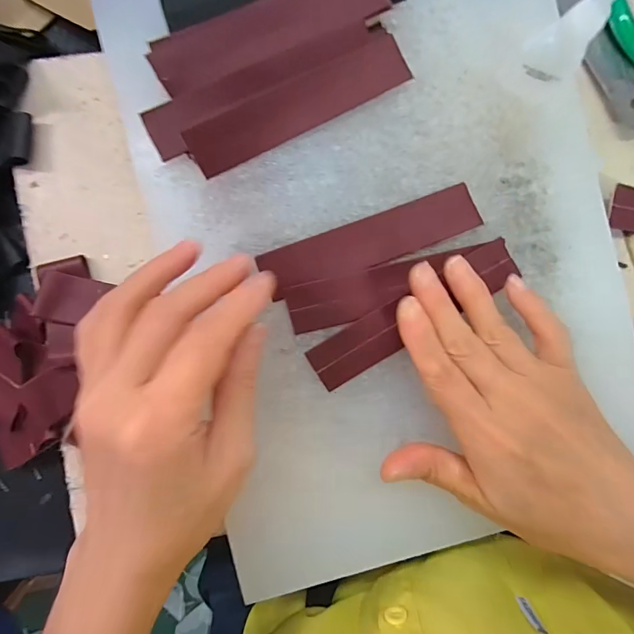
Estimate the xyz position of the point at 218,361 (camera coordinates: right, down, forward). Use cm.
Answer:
(-3.8, 1.7, 15.1)

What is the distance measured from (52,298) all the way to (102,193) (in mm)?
68

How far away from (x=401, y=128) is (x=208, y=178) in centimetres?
11.2

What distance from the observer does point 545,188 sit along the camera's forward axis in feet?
0.743

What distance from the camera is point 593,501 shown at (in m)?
0.178

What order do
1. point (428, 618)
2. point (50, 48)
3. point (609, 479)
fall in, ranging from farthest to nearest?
point (50, 48) → point (428, 618) → point (609, 479)

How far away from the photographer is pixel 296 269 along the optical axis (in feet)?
0.696

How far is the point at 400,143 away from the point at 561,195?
0.099m

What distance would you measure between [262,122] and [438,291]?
0.131m

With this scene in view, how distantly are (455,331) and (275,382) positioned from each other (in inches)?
3.92

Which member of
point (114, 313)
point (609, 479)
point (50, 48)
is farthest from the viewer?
point (50, 48)

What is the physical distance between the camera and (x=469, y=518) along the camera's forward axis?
8.84 inches

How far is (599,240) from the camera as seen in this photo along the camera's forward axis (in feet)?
0.747

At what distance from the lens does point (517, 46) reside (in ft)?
0.734

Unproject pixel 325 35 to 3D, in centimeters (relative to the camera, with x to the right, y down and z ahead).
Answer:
(0.4, -15.1, 21.0)

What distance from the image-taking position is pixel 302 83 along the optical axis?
0.214 m

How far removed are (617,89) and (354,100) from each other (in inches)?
6.59

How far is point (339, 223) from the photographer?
0.220 meters

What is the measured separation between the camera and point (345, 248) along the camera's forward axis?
0.713 ft

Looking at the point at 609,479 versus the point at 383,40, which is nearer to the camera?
the point at 609,479

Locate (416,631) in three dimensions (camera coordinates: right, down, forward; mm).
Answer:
(52, 163, 203)

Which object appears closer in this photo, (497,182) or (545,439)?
(545,439)
